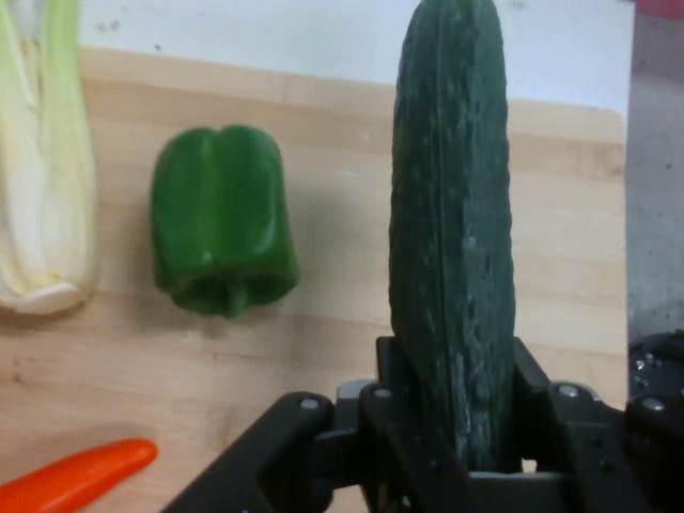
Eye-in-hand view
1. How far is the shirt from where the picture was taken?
I don't see any shirt in this image.
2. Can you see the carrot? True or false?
true
